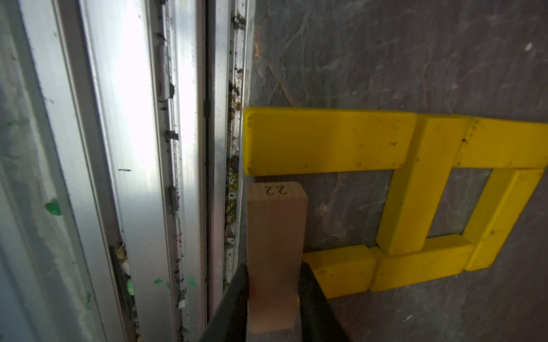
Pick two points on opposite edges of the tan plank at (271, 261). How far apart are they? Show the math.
Real span: about 2.5 cm
Opposite edges: (246, 261), (301, 261)
Apparent span = 301 - 246 = 55 px
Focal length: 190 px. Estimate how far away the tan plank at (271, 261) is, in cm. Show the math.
Depth = focal length * real span / apparent span = 190 * 2.5 / 55 = 8.6 cm
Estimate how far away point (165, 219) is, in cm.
10.6
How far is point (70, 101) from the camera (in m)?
0.08
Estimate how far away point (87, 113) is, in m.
0.08
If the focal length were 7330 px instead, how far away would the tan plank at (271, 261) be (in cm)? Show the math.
Depth = focal length * real span / apparent span = 7330 * 2.5 / 55 = 333.2 cm
